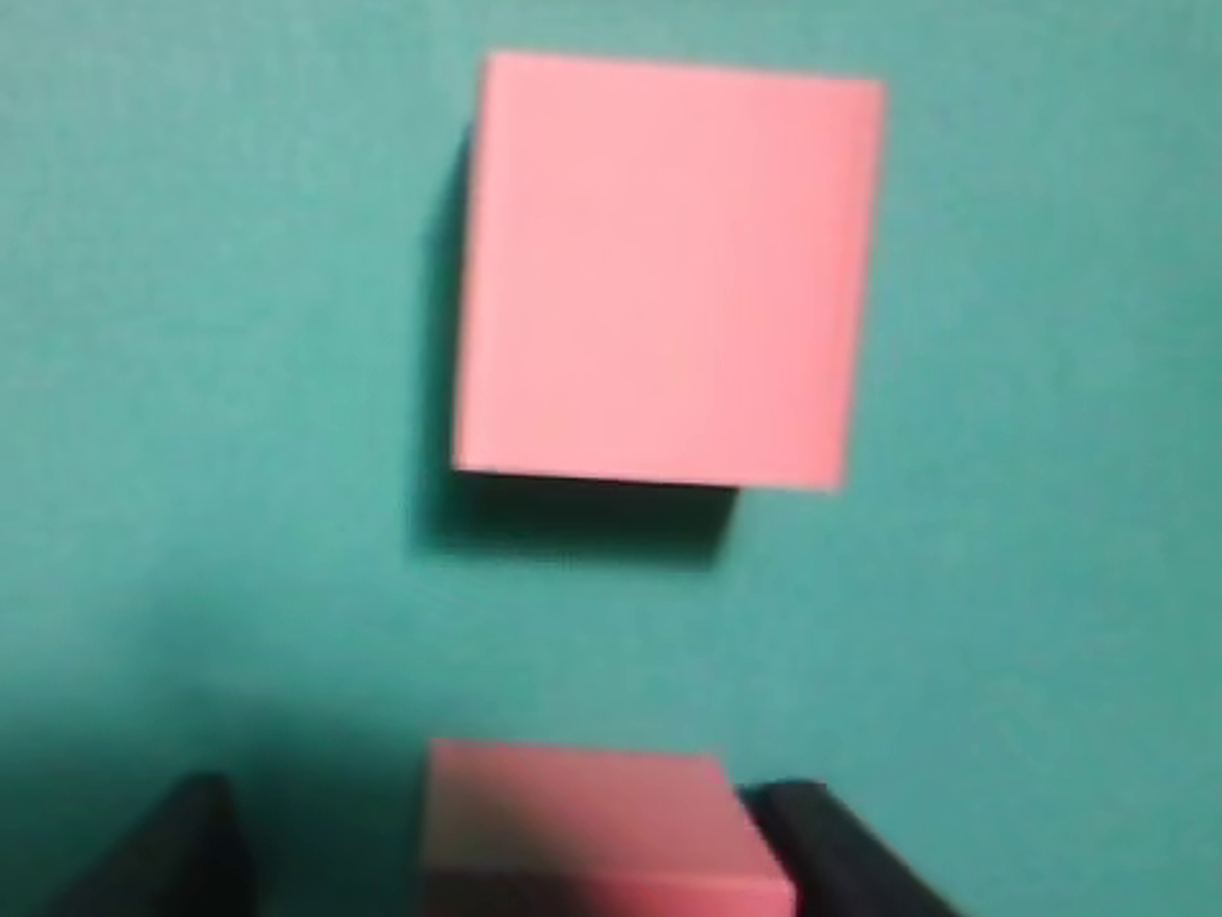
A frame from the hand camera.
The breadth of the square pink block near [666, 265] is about 3 cm.
